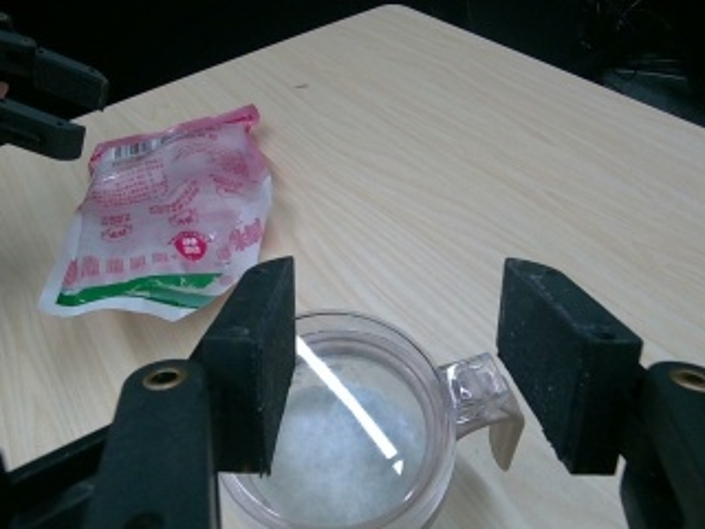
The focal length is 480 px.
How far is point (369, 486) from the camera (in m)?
0.17
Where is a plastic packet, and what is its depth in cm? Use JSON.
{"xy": [166, 230], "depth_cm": 31.3}
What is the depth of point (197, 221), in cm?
31.7
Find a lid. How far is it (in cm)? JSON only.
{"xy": [364, 450], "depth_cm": 17.4}
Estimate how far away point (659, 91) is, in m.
1.51
